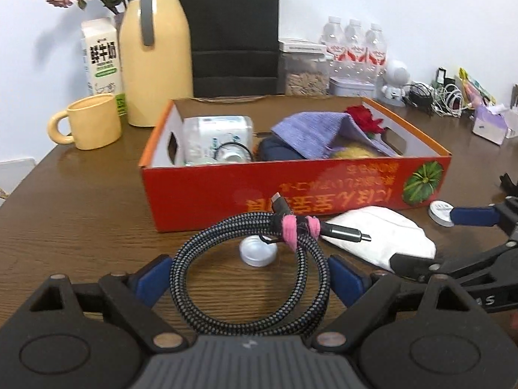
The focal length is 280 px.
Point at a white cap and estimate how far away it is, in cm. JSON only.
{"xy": [258, 253], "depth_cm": 22.7}
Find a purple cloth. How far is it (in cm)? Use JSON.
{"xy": [312, 131], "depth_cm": 29.2}
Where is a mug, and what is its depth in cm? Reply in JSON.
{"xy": [92, 127], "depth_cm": 40.6}
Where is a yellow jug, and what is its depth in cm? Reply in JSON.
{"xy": [155, 60], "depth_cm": 42.9}
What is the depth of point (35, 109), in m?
0.667
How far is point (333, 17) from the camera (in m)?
0.601
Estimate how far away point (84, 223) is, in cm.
26.6
